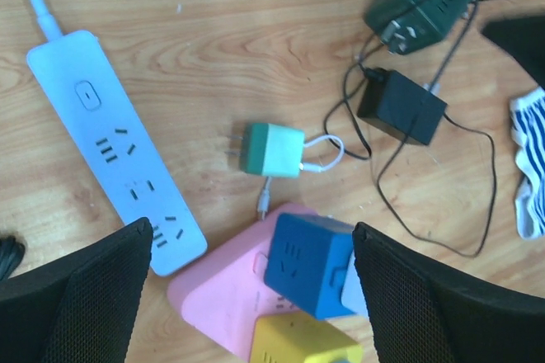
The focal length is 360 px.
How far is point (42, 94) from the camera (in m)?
0.243
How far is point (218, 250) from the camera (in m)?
0.280
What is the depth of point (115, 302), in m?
0.110
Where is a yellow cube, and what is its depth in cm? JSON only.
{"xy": [300, 344], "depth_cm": 24.8}
